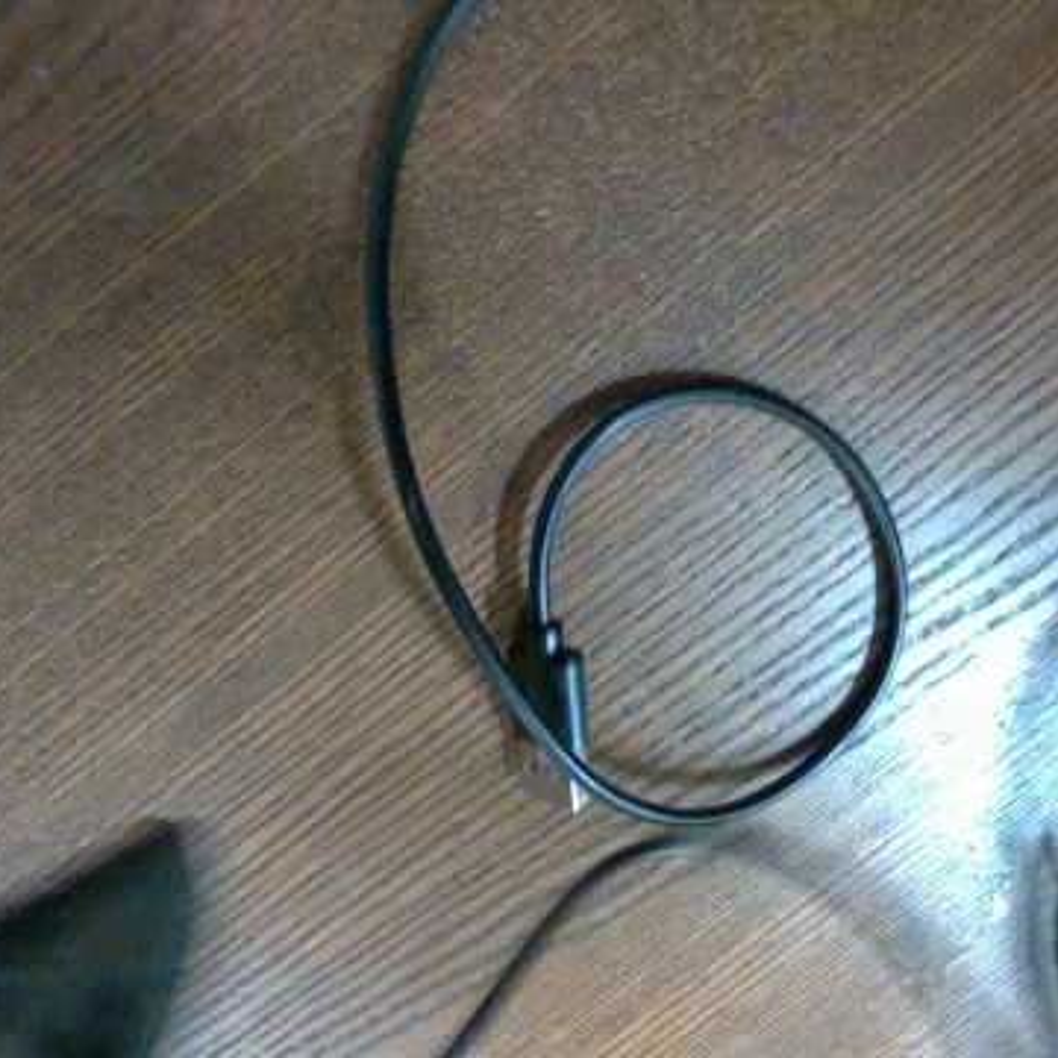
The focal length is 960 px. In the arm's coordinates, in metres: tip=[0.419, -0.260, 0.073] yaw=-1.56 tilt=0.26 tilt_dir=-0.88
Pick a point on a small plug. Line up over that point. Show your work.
Small plug: at (545, 665)
Spot straight below the gripper: (544, 613)
Offset right in the picture ≈ 0.000 m
Offset up in the picture ≈ -0.009 m
Picture right, in the arm's axes = (cos(yaw), sin(yaw)) = (cos(-1.56), sin(-1.56)) = (0.011, -1.000)
Picture up, in the arm's axes = (-sin(yaw), cos(yaw)) = (1.000, 0.011)
Move = offset right × picture right + offset up × picture up = 0.000 × (0.011, -1.000) + (-0.009) × (1.000, 0.011) = (-0.009, 0.000) m
Goal = tip + move = (0.419, -0.260) + (-0.009, 0.000) = (0.410, -0.260) m
Distance to move = √((-0.009)² + 0.000²) = 0.009 m
Lined up already (within 0.02 m)? 0.009 < 0.02, so yes
